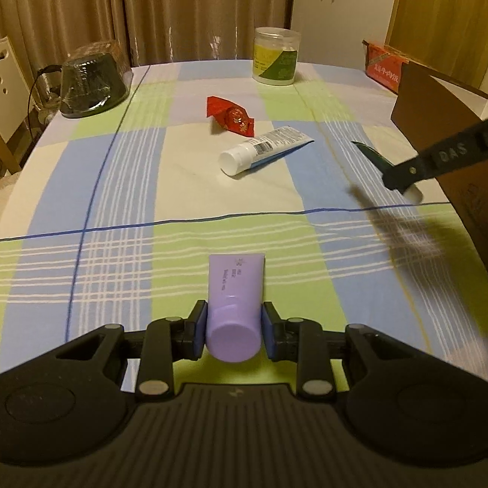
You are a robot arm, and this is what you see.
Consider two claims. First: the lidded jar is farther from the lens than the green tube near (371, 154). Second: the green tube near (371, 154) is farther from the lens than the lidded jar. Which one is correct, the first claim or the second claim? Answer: the first claim
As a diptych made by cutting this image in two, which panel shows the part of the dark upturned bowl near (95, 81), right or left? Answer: left
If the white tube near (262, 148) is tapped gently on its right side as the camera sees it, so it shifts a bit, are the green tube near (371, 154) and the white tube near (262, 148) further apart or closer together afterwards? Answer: further apart
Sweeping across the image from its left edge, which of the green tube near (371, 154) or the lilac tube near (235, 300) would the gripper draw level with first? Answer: the lilac tube
